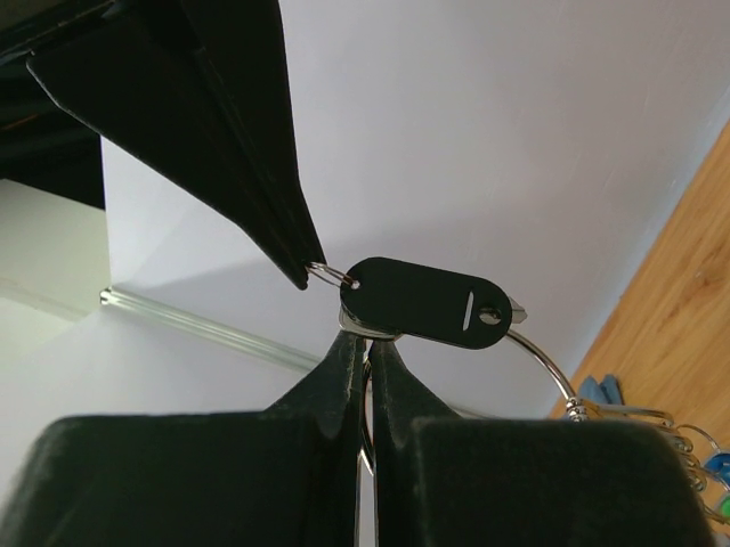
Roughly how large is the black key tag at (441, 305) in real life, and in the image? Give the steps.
Physical span ≈ 4.8 cm
Opposite edges: (342, 283), (511, 321)
Span in pixels = √((511 − 342)² + (321 − 283)²) = 173 px
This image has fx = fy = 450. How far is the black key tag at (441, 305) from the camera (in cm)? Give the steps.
Distance from the camera = focal length × physical span ÷ span in pixels = 450 × 4.8 ÷ 173 = 12.5 cm
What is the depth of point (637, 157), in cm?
61.5
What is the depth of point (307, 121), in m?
0.704
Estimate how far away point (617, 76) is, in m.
0.578
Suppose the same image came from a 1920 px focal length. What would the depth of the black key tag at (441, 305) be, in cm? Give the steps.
Distance from the camera = focal length × physical span ÷ span in pixels = 1920 × 4.8 ÷ 173 = 53.3 cm
